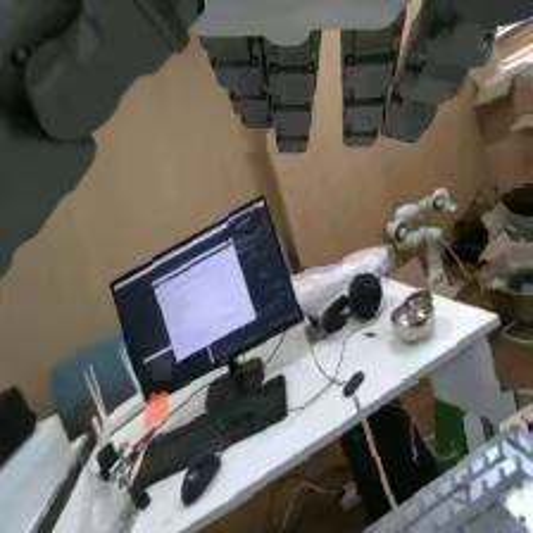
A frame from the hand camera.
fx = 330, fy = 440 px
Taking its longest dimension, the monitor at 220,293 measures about 0.542 metres.
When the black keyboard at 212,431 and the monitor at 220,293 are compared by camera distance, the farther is the monitor.
